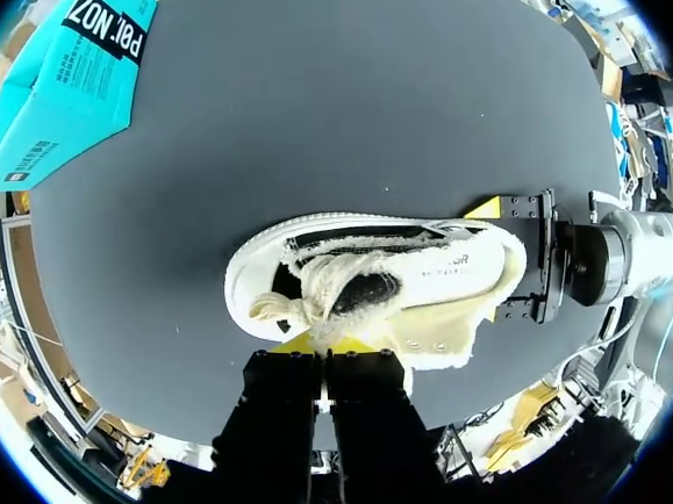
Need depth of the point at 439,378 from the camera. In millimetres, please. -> 254 millimetres.
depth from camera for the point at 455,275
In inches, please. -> 7.8 inches.
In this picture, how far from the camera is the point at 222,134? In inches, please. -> 7.3 inches.
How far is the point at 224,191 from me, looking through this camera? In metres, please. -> 0.197 metres.
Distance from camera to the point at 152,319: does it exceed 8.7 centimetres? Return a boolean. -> True
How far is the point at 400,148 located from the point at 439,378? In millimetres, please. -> 262 millimetres.
